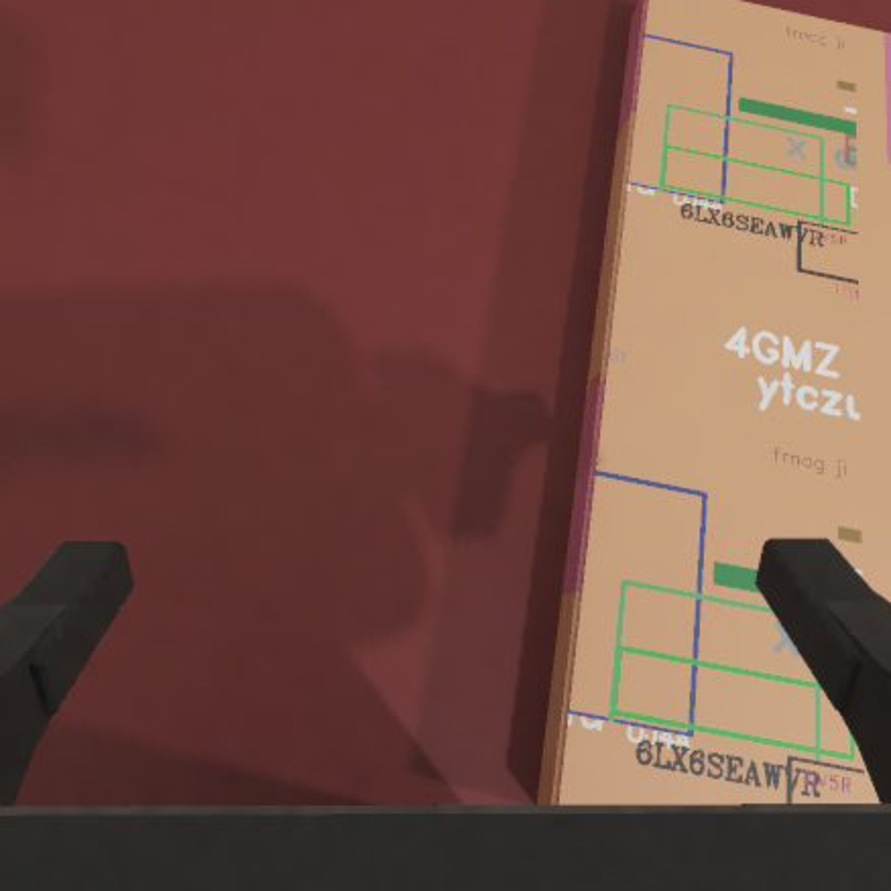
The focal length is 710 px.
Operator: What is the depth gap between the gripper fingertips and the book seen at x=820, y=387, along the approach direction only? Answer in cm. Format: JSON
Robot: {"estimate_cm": 5.9}
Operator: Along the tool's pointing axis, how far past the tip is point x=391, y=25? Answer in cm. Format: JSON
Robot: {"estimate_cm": 13.2}
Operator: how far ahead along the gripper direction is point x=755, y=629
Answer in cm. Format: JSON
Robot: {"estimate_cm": 2.3}
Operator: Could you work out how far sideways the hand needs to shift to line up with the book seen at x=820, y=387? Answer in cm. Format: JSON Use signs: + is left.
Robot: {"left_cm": -8.4}
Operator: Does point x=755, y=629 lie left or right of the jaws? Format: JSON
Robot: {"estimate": "right"}
